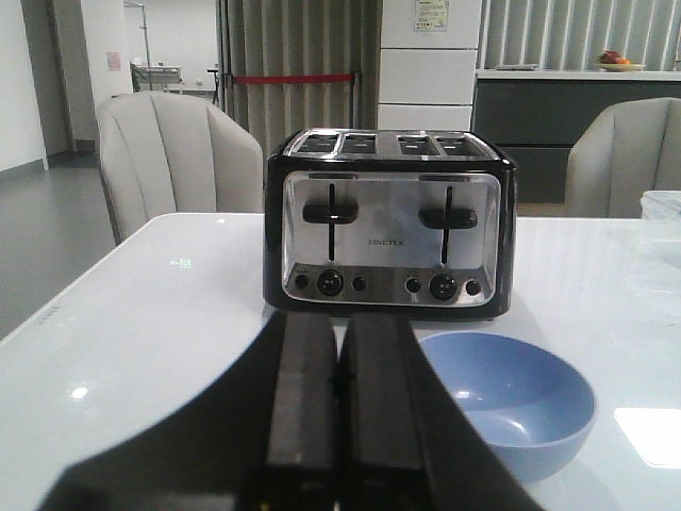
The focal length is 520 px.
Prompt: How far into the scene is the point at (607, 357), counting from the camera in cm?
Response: ~50.1 centimetres

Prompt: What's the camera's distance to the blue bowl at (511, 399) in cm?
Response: ~41.2 centimetres

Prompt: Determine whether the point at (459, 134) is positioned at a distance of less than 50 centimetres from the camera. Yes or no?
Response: No

